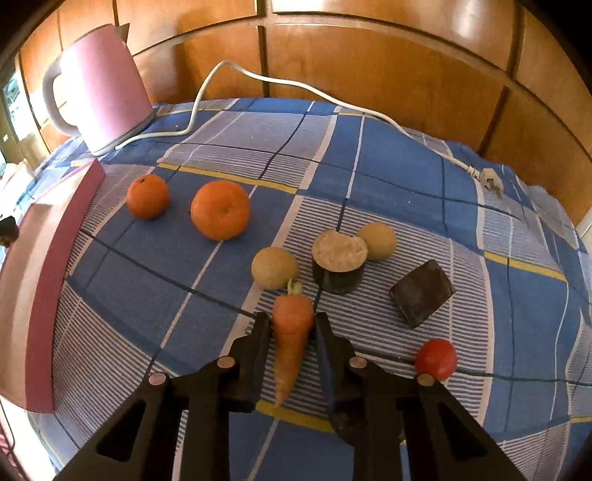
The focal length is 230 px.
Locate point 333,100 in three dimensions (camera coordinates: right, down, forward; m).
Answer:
(0.058, -0.218, 0.255)

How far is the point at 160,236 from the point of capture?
0.523 ft

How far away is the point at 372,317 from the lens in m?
0.128

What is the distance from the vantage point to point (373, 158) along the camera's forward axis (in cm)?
21.0

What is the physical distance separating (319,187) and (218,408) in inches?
6.93

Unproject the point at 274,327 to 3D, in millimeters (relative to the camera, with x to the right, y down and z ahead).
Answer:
(-8, 35, 111)

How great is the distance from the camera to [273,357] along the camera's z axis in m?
0.113

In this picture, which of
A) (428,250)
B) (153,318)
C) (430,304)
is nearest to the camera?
(430,304)

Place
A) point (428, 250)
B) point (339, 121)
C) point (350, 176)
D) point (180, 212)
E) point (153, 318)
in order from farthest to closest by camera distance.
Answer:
point (339, 121)
point (350, 176)
point (180, 212)
point (428, 250)
point (153, 318)

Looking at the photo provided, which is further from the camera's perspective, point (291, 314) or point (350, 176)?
point (350, 176)

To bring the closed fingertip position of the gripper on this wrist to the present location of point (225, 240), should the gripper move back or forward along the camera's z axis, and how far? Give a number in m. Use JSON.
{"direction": "forward", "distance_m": 0.022}

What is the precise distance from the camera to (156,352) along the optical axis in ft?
0.367

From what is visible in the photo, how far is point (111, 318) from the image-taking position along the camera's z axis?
120mm

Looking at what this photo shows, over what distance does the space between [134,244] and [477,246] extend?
11.68 inches

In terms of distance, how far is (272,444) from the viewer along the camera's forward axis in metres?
0.087

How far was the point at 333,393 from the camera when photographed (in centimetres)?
6.3

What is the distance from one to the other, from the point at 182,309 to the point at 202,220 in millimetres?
58

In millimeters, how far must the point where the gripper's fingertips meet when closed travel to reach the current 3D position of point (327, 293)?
27

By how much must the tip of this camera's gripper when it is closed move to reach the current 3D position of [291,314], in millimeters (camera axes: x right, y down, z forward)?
(-1, -9, -20)

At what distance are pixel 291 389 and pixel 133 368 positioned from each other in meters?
0.098

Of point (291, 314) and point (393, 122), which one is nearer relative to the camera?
point (291, 314)

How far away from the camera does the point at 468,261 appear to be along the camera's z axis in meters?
0.147

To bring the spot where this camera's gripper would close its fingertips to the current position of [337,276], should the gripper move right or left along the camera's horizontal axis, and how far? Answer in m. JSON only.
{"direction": "right", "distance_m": 0.024}

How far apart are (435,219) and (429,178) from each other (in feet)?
0.156

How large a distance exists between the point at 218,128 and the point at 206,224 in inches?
7.61

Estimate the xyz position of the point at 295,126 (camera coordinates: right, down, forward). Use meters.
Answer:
(0.006, -0.164, 0.250)

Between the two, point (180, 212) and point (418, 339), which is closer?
point (418, 339)
